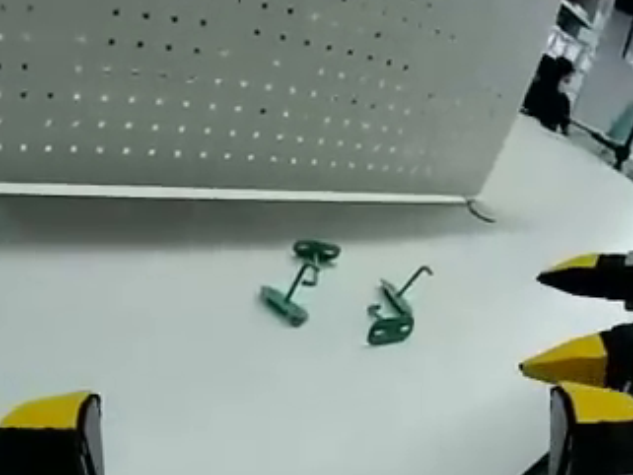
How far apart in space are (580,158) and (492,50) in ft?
4.08

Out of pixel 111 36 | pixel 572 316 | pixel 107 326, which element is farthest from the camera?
pixel 572 316

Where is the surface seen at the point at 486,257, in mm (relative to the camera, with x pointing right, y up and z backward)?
(216, -28, -503)

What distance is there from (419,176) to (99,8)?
43.7cm

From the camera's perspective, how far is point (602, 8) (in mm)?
3384

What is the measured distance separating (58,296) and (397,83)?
1.309 feet

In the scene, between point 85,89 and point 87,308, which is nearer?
point 87,308

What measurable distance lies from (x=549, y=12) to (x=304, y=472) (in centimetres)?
61.5

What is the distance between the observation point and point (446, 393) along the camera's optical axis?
0.30 metres

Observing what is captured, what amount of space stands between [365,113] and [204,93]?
184mm

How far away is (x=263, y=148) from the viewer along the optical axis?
0.42 m

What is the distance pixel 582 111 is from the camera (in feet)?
13.27

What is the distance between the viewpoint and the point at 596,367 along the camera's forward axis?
0.17 m

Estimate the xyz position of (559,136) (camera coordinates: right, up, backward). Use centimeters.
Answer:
(113.5, 44.8, -167.6)

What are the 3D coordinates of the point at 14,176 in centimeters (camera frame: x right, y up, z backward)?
(-28.9, 5.1, -32.0)

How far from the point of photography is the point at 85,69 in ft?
0.98

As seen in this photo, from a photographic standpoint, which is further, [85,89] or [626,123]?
[626,123]

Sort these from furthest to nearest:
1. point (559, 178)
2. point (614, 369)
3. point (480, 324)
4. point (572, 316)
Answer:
point (559, 178)
point (572, 316)
point (480, 324)
point (614, 369)

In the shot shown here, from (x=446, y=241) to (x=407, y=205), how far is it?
8.1cm

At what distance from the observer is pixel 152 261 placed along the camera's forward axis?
0.33 meters

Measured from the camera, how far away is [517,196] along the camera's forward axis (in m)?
0.75

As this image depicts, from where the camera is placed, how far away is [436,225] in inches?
21.21

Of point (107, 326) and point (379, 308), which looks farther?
point (379, 308)
